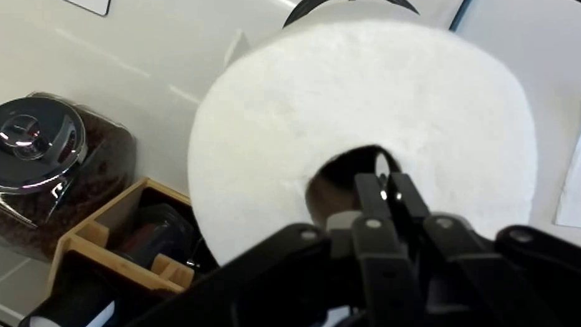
### At what distance from the camera does point (538, 87) appear (cm)? No need to be exact. Format: JSON
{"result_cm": 56}

### Now find how far point (19, 146) is from point (538, 87). Give it in cm. No need to be exact. Format: JSON
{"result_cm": 64}

### Which is at less depth: point (19, 146) or point (88, 98)? Format: JSON
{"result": "point (19, 146)"}

### How far from point (97, 287) is point (472, 263) (cm)? No need to be exact. Format: JSON
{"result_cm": 53}

### Tell me how far into the scene point (472, 263) sits, measured from the camera. Give it in cm. No need to be exact. Format: JSON
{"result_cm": 10}

